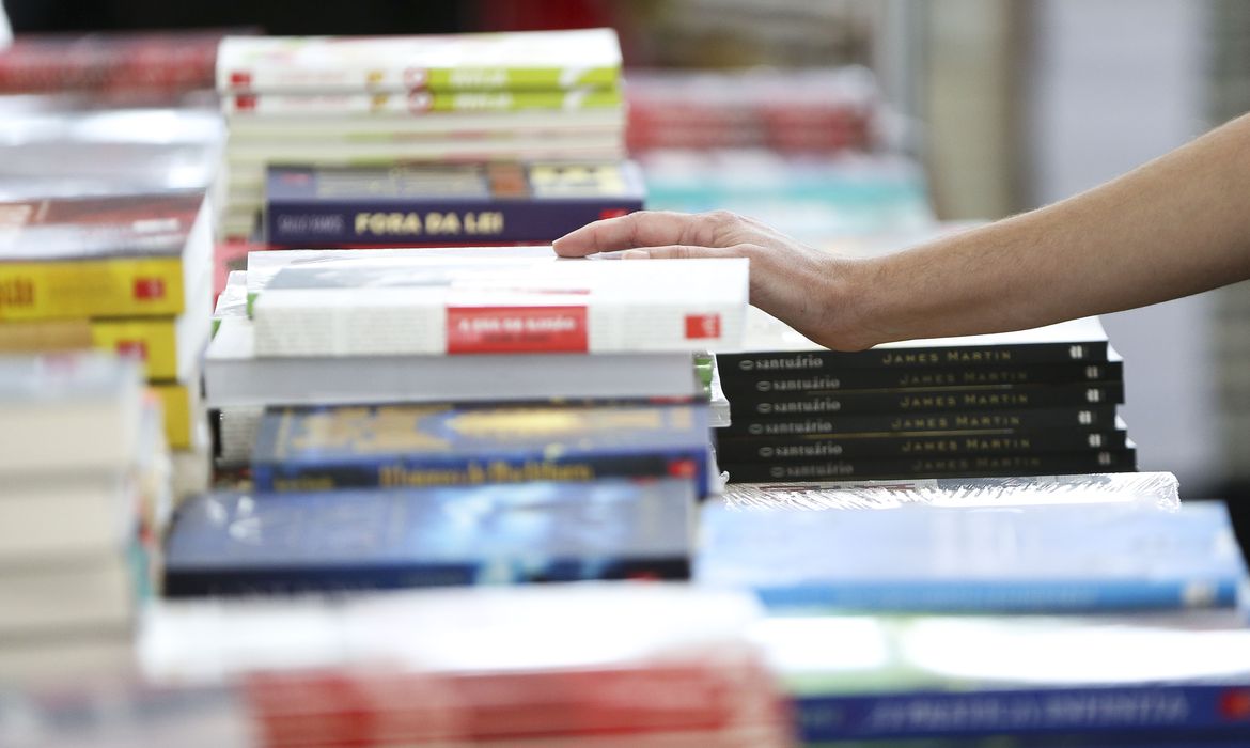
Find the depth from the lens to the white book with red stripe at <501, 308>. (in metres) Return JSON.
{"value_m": 1.07}

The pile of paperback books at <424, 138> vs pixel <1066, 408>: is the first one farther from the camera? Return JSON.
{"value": true}

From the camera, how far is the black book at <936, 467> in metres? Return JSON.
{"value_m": 1.26}

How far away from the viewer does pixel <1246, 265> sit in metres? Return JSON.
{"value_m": 1.32}

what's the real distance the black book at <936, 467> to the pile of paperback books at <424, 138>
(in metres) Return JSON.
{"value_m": 0.47}

